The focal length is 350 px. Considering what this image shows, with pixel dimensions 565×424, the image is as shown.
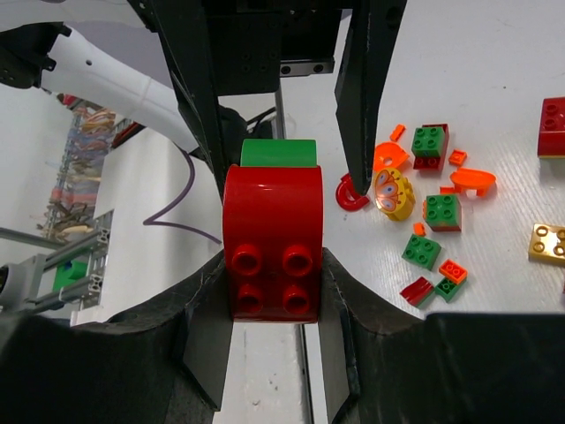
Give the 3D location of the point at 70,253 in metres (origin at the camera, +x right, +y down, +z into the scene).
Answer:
(-0.562, 0.109, 0.879)

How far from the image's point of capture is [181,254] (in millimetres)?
677

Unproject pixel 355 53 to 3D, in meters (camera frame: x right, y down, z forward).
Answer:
(0.031, -0.073, 0.161)

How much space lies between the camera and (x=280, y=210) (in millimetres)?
109

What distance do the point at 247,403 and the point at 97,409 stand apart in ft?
1.598

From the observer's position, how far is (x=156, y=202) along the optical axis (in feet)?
2.569

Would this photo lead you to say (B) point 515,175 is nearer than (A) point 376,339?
No

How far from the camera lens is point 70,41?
38.0cm

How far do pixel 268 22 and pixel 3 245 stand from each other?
2.147m

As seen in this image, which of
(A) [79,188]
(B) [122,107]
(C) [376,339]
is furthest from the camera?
(A) [79,188]

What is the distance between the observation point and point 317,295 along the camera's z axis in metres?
0.117

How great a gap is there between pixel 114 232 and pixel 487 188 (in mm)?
795

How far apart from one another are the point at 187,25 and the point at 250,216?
0.087m

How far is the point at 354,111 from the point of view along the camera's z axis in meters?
0.170

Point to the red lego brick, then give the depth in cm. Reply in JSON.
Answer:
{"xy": [269, 221], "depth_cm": 10.9}

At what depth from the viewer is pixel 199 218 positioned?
0.683 meters

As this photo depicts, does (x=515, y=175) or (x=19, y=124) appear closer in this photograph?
(x=515, y=175)

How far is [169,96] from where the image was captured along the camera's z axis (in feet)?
1.480
